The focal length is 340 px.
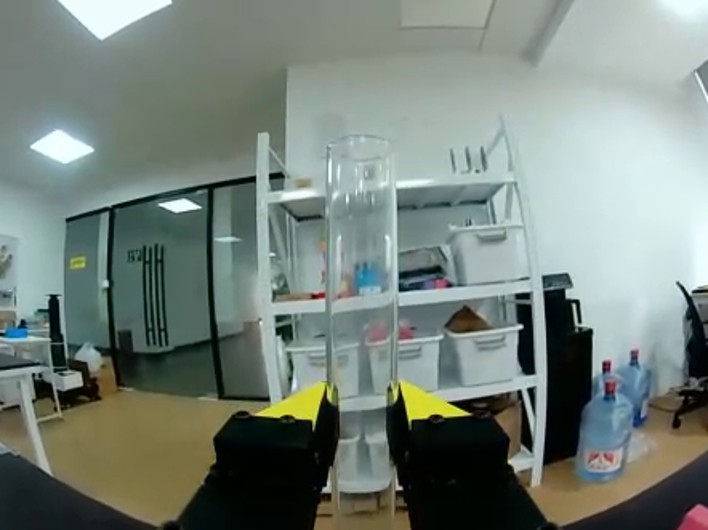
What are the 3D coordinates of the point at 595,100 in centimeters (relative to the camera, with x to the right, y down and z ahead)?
(165.6, -115.6, 170.2)

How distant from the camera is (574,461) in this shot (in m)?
1.25

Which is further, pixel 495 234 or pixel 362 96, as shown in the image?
pixel 362 96

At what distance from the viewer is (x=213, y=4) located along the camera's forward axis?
1.36 meters

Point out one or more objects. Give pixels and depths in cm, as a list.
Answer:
- test tube [361,244]: 10.6 cm

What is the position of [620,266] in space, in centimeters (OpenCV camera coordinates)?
(166.0, 1.4, 163.8)

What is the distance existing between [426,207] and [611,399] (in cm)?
138.7

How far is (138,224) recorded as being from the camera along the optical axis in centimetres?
346.2

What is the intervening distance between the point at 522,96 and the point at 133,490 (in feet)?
10.93

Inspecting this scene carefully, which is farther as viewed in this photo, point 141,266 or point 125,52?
point 141,266

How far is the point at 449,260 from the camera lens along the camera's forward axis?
1.60 m

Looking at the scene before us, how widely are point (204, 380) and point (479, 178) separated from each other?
3.24m

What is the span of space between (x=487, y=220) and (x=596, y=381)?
109.3 centimetres

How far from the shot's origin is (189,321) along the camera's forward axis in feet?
10.80

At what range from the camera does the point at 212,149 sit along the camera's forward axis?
321.8 cm

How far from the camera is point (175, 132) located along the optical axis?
275.3 centimetres

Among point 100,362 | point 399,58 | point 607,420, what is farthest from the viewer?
point 100,362

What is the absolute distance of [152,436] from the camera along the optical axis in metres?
2.04
